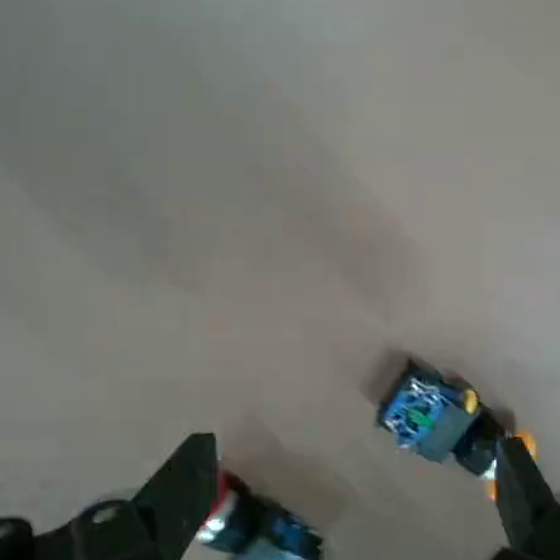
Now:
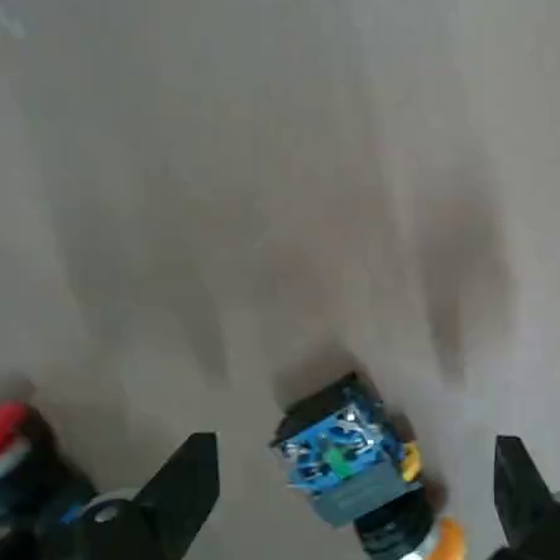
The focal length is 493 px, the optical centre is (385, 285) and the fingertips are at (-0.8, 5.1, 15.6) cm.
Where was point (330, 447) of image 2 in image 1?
[412, 411]
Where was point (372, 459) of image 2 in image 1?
[441, 407]
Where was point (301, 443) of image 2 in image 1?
[392, 416]
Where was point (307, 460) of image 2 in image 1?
[402, 426]
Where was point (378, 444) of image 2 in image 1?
[439, 396]
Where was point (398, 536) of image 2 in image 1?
[482, 452]
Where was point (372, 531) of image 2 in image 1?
[464, 456]
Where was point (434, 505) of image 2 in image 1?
[505, 425]
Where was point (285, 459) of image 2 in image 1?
[388, 431]
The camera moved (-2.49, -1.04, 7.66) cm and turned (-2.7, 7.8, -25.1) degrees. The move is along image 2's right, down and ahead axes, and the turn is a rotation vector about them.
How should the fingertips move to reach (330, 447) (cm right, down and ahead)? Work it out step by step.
In image 1: (412, 411)
Lens distortion: small
With the camera's turn undone = (412, 411) rotated by (2.7, -7.8, 25.1) degrees = (296, 373)
Disparity in y = 373 - 447 = -74 px
Pixels from centre = 373 - 285 = 88 px
Depth = (focal length × move down - pixels from centre × move ahead) / disparity = (493 × (-1.04) - 88 × 7.66) / (-74) = (-512.72 - 674.08) / (-74) = -1186.8 / (-74) = 16.0 cm
Right of the camera = (x - centre x) × depth / focal length = (330 - 385) × 16.0 / 493 = -1.8 cm
Down from the camera = (y - centre y) × depth / focal length = (447 - 285) × 16.0 / 493 = 5.3 cm
Offset = (right, down, depth) - fingertips = (-1.8, 5.3, 16.0) - (-0.8, 5.1, 15.6) = (-1.0, 0.2, 0.4) cm
Between the fingers? yes
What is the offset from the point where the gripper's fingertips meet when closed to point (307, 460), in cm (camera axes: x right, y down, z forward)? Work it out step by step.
In image 1: (402, 426)
Lens distortion: small
With the camera's turn undone = (402, 426) rotated by (2.7, -7.8, 25.1) degrees = (280, 383)
Disparity in y = 383 - 460 = -77 px
Pixels from centre = 383 - 285 = 98 px
Depth = (focal length × move down - pixels from centre × move ahead) / disparity = (493 × (-1.04) - 98 × 7.66) / (-77) = (-512.72 - 750.68) / (-77) = -1263.4 / (-77) = 16.4 cm
Right of the camera = (x - centre x) × depth / focal length = (307 - 385) × 16.4 / 493 = -2.6 cm
Down from the camera = (y - centre y) × depth / focal length = (460 - 285) × 16.4 / 493 = 5.8 cm
Offset = (right, down, depth) - fingertips = (-2.6, 5.8, 16.4) - (-0.8, 5.1, 15.6) = (-1.8, 0.7, 0.8) cm
Between the fingers? maybe
